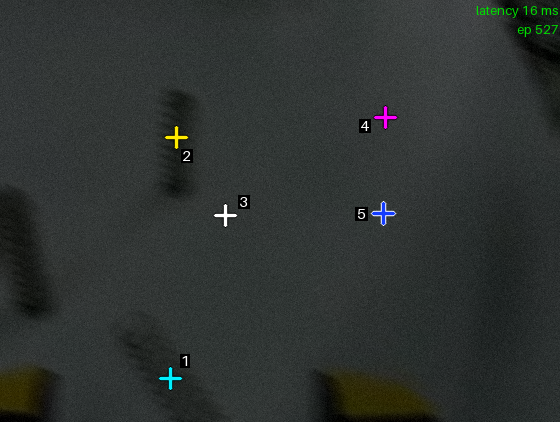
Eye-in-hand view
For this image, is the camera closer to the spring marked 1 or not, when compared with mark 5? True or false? True
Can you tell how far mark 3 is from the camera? 23.8 cm
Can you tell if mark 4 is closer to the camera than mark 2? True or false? False
